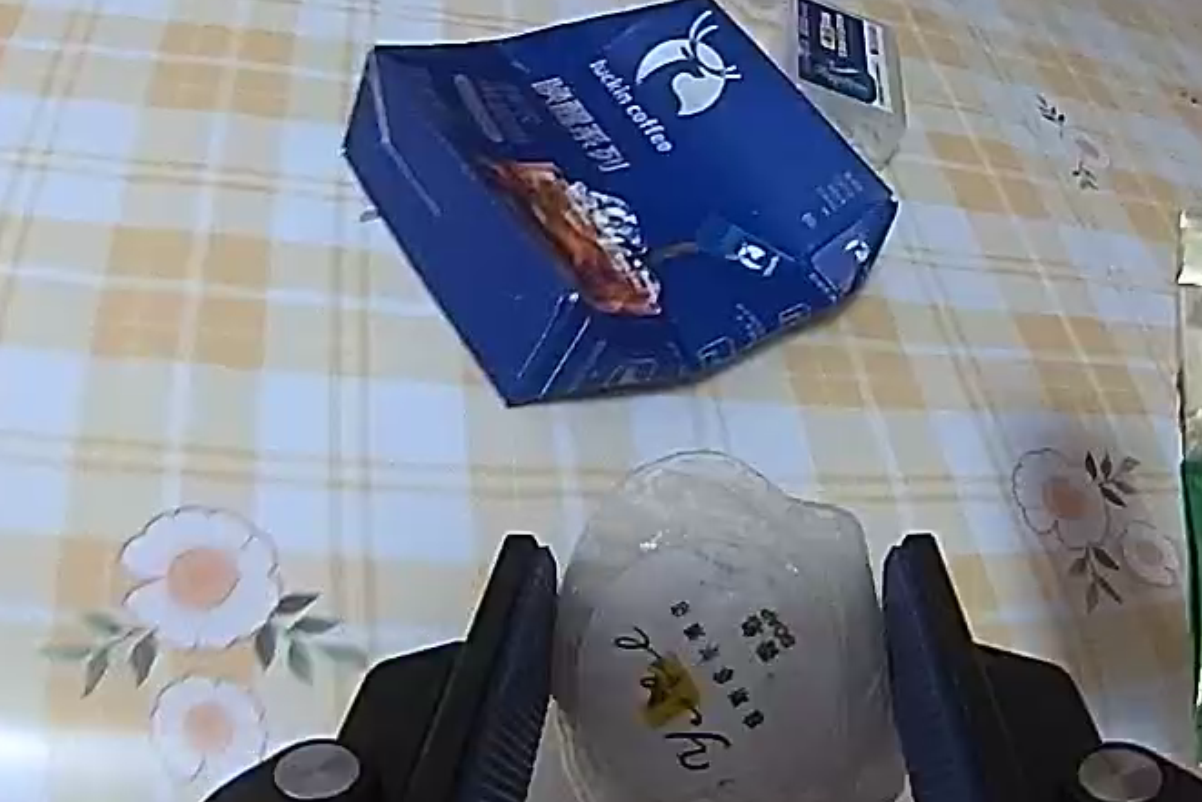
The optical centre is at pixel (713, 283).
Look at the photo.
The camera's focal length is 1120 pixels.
Q1. Estimate where the blue label is relative to the camera in 3D, returning x, y, z in centimeters with axes x right, y down, z forward.
A1. [5.4, -9.3, 45.5]

